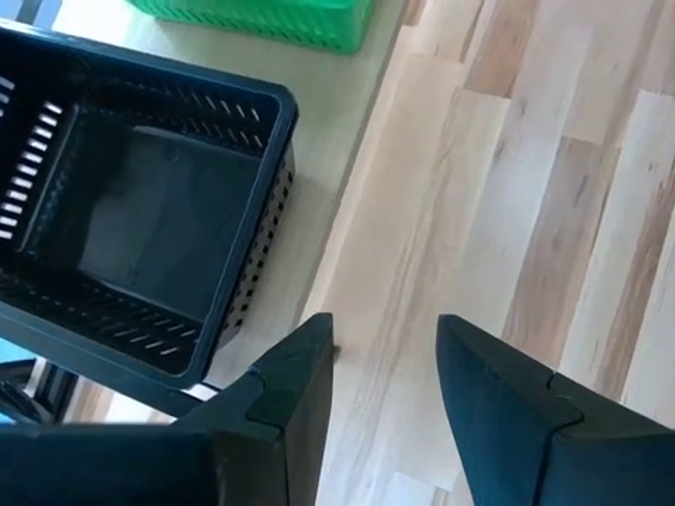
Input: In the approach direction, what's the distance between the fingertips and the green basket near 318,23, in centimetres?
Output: Approximately 12.5 cm.
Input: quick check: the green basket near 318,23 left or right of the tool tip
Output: My answer: left.
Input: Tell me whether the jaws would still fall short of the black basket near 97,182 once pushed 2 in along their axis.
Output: yes
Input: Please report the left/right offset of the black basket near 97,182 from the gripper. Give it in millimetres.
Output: 143 mm to the left.
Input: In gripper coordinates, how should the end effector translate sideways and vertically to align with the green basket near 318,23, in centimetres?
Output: Go 2.5 cm to the left and 8.4 cm up.
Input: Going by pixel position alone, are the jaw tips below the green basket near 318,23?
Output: Yes.
